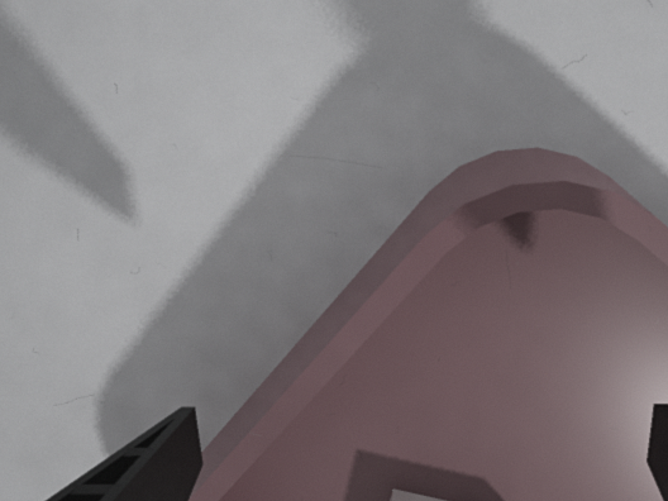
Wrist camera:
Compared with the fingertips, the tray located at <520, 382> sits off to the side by 2.6 centimeters right.
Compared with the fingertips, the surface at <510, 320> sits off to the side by 2.3 centimeters right.
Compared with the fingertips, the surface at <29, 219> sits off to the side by 10.2 centimeters left.
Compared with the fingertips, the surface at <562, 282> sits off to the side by 3.5 centimeters right.
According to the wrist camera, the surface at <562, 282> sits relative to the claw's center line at 1.7 centimeters up.
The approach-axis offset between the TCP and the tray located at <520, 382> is 3.7 centimeters.
